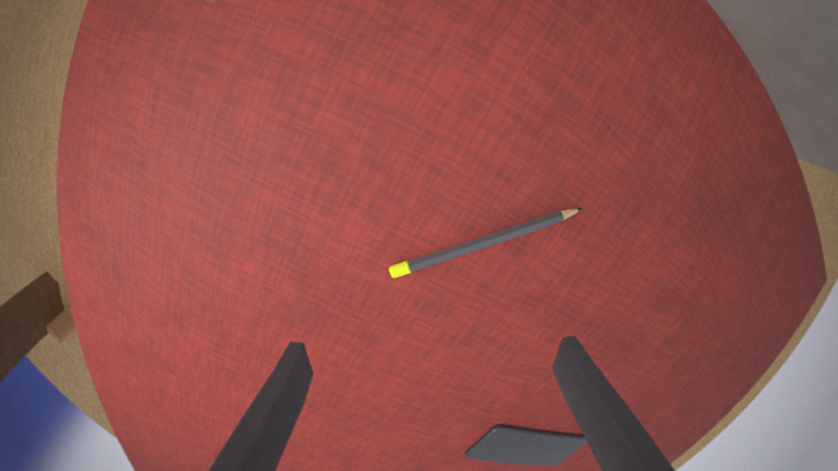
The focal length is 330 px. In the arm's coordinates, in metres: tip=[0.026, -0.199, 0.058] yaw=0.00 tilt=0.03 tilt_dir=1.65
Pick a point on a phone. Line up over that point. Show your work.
Phone: at (524, 445)
Spot straight below the gripper: (426, 232)
Gap right in the image ~ 0.118 m
Gap up in the image ~ -0.273 m
Image right, in the arm's axes = (cos(yaw), sin(yaw)) = (cos(0.00), sin(0.00)) = (1.000, 0.000)
Image up, in the arm's axes = (-sin(yaw), cos(yaw)) = (0.000, 1.000)
Move = gap right * image right + gap up * image up = 0.118 * (1.000, 0.000) + (-0.273) * (0.000, 1.000) = (0.118, -0.273) m
Target = tip + move = (0.026, -0.199) + (0.118, -0.273) = (0.144, -0.472) m
Length of the move = sqrt(0.118**2 + (-0.273)**2) = 0.297 m
Lined up to begin with (within 0.02 m)? 0.297 >= 0.02, so no
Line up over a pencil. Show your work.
Pencil: at (481, 242)
Spot straight below the gripper: (426, 232)
Gap right in the image ~ 0.036 m
Gap up in the image ~ -0.004 m
Image right, in the arm's axes = (cos(yaw), sin(yaw)) = (cos(0.00), sin(0.00)) = (1.000, 0.000)
Image up, in the arm's axes = (-sin(yaw), cos(yaw)) = (0.000, 1.000)
Move = gap right * image right + gap up * image up = 0.036 * (1.000, 0.000) + (-0.004) * (0.000, 1.000) = (0.036, -0.004) m
Target = tip + move = (0.026, -0.199) + (0.036, -0.004) = (0.062, -0.203) m
Length of the move = sqrt(0.036**2 + (-0.004)**2) = 0.036 m
Lined up to begin with (within 0.02 m)? 0.036 >= 0.02, so no
